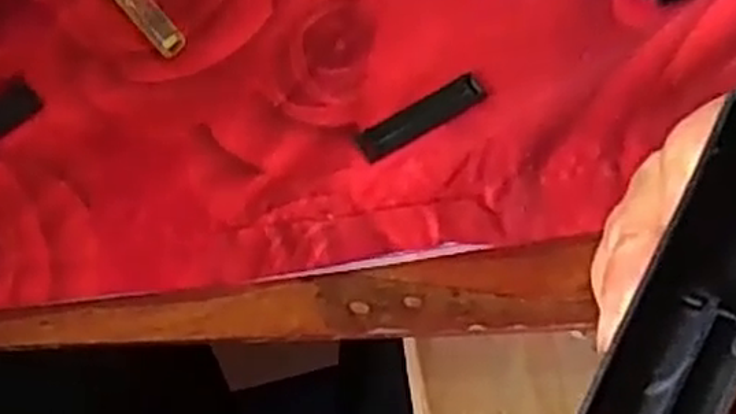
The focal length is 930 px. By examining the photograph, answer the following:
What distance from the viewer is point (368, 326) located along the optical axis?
29.8cm

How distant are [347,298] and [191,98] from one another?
3.30 inches

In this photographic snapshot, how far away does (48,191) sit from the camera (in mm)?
288

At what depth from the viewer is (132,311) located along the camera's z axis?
287 mm

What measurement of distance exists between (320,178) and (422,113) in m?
0.04

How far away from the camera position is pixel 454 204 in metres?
0.30

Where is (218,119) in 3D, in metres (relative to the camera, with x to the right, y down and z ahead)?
(-0.050, -0.029, 0.304)

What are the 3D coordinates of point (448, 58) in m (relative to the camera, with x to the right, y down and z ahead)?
(0.026, -0.050, 0.321)

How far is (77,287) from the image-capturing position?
282mm

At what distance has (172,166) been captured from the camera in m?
0.30

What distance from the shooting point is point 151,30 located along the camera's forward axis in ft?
1.00

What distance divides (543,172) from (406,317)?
0.07 m

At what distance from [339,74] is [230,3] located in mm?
45

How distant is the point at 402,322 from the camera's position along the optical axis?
300mm

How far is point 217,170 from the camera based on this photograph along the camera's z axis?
0.30m

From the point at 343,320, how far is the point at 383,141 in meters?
0.06

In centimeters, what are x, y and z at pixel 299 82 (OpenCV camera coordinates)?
(-2.3, -4.2, 31.2)
